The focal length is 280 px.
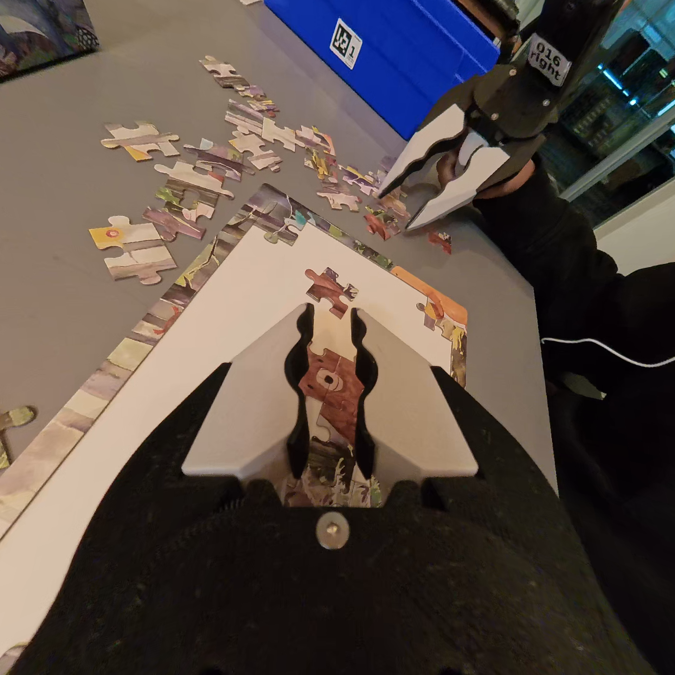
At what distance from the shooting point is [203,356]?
0.15 m

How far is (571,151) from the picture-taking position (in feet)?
13.67

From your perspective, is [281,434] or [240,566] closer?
[240,566]

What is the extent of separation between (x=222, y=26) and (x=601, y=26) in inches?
13.71

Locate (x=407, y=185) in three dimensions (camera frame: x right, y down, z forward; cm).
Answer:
(8.3, -18.1, 33.6)

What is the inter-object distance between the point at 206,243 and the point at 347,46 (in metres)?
0.36

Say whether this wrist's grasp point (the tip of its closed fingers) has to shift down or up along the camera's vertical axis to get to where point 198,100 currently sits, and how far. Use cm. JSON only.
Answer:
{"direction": "up", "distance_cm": 18.5}

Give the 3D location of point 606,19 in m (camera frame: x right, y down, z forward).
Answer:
(0.166, -0.196, 0.175)

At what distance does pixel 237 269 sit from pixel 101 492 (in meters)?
0.13

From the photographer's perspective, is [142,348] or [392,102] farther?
[392,102]

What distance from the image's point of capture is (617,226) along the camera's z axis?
91.75 inches

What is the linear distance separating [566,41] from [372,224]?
6.95 inches

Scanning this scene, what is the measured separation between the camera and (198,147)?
0.21 meters

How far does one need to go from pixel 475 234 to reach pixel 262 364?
0.36 metres

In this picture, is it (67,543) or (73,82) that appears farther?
(73,82)

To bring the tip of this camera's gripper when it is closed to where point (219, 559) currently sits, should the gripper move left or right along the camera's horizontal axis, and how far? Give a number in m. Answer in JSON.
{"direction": "left", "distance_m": 0.019}

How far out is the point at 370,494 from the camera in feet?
0.52

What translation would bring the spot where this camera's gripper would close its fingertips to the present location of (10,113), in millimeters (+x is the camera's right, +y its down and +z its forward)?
(-187, -114, 10)

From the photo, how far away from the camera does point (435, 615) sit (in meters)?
0.04

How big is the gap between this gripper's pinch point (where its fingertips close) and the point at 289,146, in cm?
20.6

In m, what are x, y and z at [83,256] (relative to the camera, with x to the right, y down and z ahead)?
(-0.132, -0.042, 0.147)

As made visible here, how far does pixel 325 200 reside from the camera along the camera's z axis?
255mm

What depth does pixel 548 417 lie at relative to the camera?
0.26m

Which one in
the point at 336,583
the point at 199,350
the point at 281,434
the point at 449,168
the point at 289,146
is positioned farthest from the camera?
the point at 449,168

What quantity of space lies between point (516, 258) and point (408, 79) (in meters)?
0.26

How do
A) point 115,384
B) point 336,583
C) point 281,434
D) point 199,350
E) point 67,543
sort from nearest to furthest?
point 336,583
point 281,434
point 67,543
point 115,384
point 199,350

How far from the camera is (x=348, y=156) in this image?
305 millimetres
